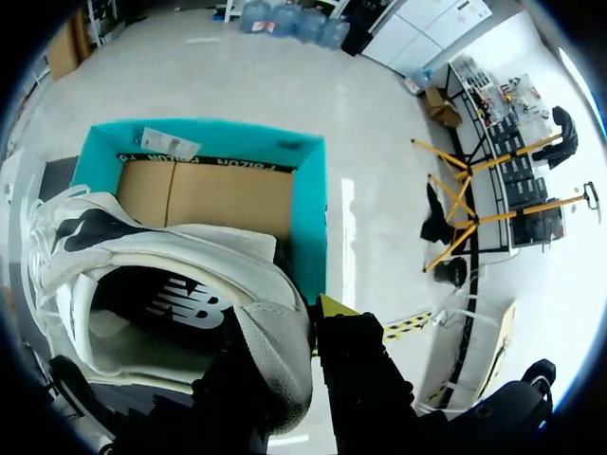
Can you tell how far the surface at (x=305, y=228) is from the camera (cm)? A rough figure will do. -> Approximately 32 cm.
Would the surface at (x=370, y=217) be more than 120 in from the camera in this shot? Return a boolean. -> False
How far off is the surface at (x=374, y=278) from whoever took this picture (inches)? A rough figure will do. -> It's 53 in away.
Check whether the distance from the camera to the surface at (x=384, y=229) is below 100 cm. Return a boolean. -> False
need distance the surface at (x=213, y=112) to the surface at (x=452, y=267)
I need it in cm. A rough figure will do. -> It's about 227 cm.
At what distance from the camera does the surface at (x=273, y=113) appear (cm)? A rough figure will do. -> The camera is 127 cm from the surface at (x=273, y=113).
